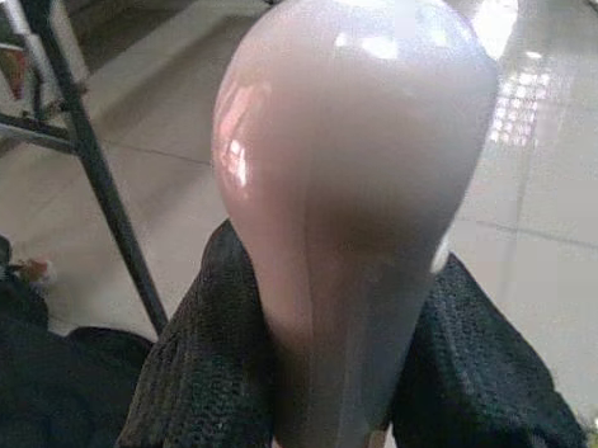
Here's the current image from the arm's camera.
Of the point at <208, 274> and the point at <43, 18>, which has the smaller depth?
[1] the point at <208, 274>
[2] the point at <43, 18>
[1]

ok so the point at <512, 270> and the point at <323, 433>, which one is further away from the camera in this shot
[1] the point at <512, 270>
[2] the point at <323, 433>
[1]

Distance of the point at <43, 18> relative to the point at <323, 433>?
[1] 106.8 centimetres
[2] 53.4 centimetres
[2]

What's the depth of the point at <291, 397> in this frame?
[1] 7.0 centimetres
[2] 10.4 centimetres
[1]

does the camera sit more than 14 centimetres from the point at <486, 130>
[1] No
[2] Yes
[1]

